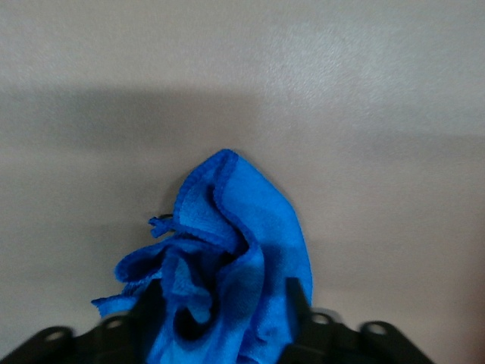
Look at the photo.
How far is the cloth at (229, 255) from my fingertips? Measure in centimeters. Round it. Format: JSON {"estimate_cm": 2}
